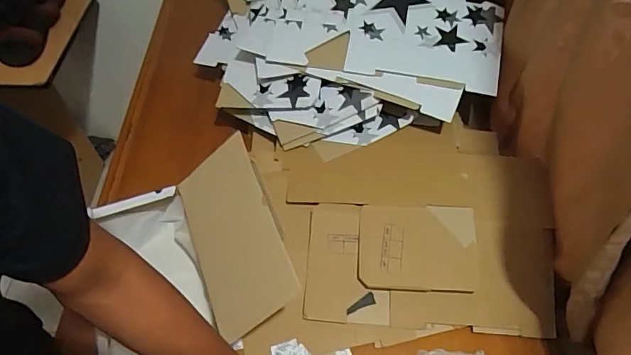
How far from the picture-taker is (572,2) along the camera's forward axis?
0.570m

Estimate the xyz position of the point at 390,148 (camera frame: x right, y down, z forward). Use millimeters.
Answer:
(137, -54, 769)

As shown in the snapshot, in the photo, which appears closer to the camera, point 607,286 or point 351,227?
point 607,286

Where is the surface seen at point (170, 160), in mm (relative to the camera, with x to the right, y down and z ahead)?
(-309, -36, 900)

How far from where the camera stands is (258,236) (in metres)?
0.572

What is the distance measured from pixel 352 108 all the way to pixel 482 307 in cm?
39.5

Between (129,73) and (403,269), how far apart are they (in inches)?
48.07

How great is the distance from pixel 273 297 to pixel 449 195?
35.0 centimetres

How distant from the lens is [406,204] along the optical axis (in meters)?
0.698

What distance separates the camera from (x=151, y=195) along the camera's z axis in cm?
67.3

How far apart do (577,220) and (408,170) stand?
262 mm

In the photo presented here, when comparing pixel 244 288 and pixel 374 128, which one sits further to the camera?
pixel 374 128

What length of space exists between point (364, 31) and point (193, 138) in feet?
1.395

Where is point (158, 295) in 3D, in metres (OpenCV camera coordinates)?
(-0.152, 0.114, 0.407)

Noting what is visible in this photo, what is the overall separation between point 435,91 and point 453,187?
174mm

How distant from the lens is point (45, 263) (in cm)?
30.5

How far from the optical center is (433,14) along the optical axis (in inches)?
30.53

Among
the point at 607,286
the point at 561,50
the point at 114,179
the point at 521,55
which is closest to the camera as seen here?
the point at 607,286

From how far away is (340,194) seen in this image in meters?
0.712

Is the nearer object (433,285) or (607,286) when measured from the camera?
(607,286)

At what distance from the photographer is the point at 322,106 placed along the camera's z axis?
767 millimetres

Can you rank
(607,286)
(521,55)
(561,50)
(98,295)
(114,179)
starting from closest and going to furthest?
(98,295), (607,286), (561,50), (521,55), (114,179)

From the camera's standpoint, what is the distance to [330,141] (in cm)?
77.4
